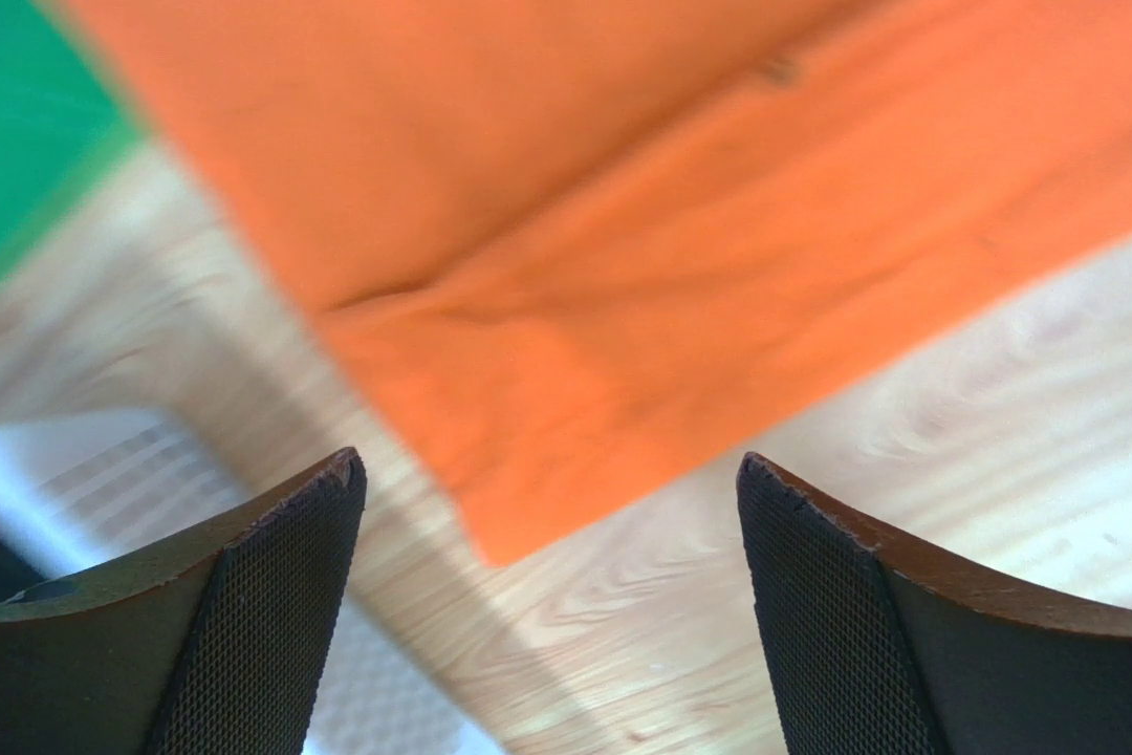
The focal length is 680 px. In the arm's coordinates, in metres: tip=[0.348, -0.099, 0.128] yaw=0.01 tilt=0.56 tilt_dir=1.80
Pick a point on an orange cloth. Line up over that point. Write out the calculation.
Orange cloth: at (609, 232)
Spot straight below the gripper: (594, 331)
Gap right in the image ≈ 0.004 m
Gap up in the image ≈ 0.038 m
Image right, in the arm's axes = (cos(yaw), sin(yaw)) = (cos(0.01), sin(0.01)) = (1.000, 0.010)
Image up, in the arm's axes = (-sin(yaw), cos(yaw)) = (-0.010, 1.000)
Move = gap right · image right + gap up · image up = 0.004 · (1.000, 0.010) + 0.038 · (-0.010, 1.000) = (0.004, 0.038) m
Goal = tip + move = (0.348, -0.099) + (0.004, 0.038) = (0.352, -0.061) m
Length of the move = √(0.004² + 0.038²) = 0.038 m
Already lined up (within 0.02 m)? 0.038 ≥ 0.02, so no
